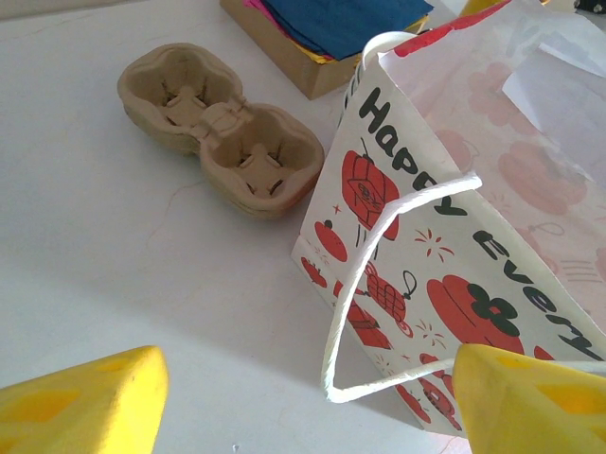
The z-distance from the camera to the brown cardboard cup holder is fifteen inches.
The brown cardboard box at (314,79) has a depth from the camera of eighteen inches.
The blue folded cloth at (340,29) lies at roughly eighteen inches from the camera.
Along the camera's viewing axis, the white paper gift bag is six inches out.
